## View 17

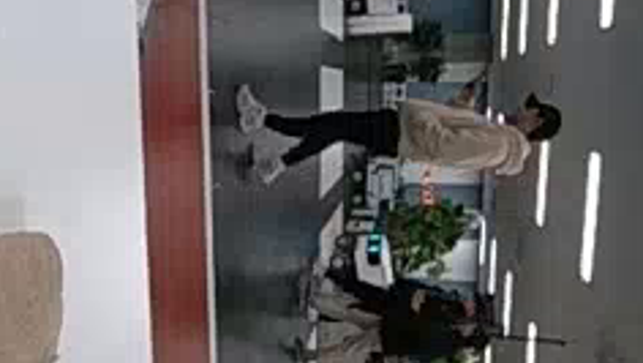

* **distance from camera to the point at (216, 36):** 3.29 m
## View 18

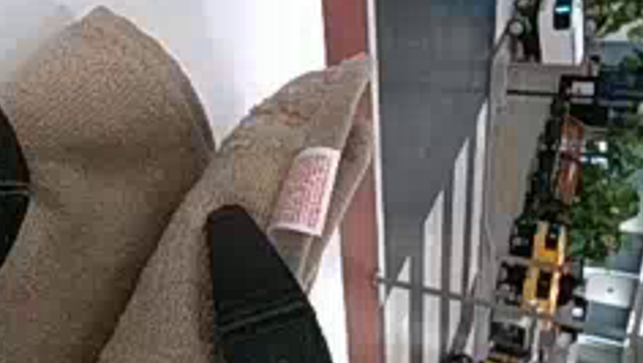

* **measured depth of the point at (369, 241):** 3.60 m
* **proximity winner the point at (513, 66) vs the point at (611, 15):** the point at (513, 66)
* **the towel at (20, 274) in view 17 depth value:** 0.34 m
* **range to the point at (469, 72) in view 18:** 5.51 m
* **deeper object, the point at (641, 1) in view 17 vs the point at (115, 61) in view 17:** the point at (641, 1) in view 17
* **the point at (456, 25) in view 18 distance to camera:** 4.86 m
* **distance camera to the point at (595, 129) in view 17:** 6.29 m
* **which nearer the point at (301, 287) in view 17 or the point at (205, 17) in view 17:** the point at (205, 17) in view 17
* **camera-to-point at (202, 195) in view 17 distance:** 3.20 m
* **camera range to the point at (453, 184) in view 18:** 5.44 m
